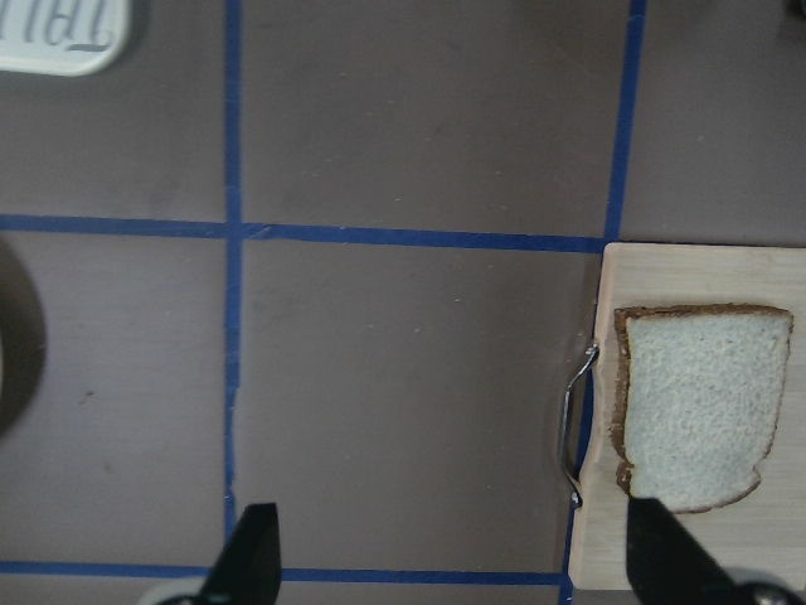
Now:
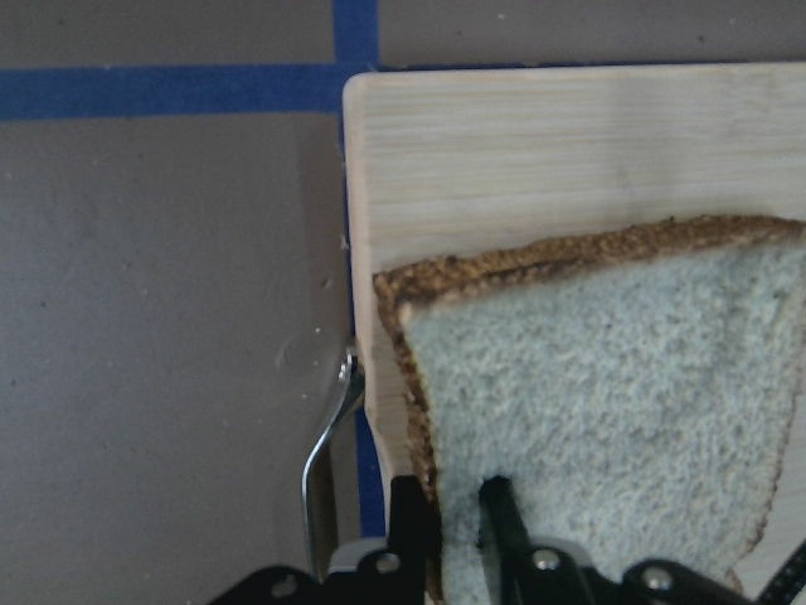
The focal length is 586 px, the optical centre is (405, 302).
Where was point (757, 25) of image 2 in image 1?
[771, 233]
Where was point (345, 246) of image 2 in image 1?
[595, 303]
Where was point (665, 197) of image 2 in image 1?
[727, 296]
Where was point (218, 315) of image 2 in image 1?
[544, 323]
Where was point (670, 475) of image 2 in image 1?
[726, 411]
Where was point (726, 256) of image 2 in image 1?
[749, 320]
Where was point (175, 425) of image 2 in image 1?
[518, 365]
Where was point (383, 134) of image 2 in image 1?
[619, 263]
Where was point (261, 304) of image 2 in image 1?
[560, 321]
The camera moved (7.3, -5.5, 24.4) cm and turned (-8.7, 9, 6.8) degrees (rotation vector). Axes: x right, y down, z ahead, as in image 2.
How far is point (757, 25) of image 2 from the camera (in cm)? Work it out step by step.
In image 1: (771, 233)
Lens distortion: small
Corrected for the turn = (771, 233) rotated by (8.7, -9, -6.8) degrees = (648, 114)
Disparity in x = 648 - 757 = -109 px
Pixels from centre = 648 - 405 = 243 px
Depth = (focal length * move right - pixels from centre * move ahead) / disparity = (586 * 7.3 - 243 * 24.4) / (-109) = (4277.8 - 5929.2) / (-109) = -1651.4 / (-109) = 15.2 cm
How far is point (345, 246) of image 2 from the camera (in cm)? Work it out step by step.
In image 1: (595, 303)
Lens distortion: small
Corrected for the turn = (595, 303) rotated by (8.7, -9, -6.8) degrees = (493, 198)
Disparity in x = 493 - 345 = 148 px
Pixels from centre = 493 - 405 = 88 px
Depth = (focal length * move right - pixels from centre * move ahead) / disparity = (586 * 7.3 - 88 * 24.4) / 148 = (4277.8 - 2147.2) / 148 = 2130.6 / 148 = 14.4 cm
